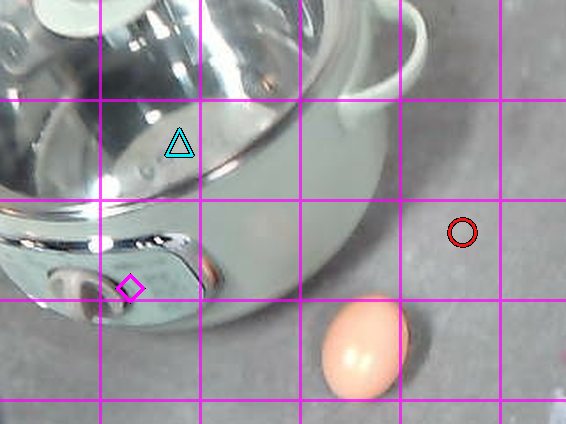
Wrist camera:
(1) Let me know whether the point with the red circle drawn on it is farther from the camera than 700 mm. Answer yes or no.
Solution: no
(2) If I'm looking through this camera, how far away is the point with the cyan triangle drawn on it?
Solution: approx. 516 mm
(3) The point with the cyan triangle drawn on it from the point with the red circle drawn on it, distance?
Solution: approx. 188 mm
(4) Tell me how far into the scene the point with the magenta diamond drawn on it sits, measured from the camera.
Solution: approx. 389 mm
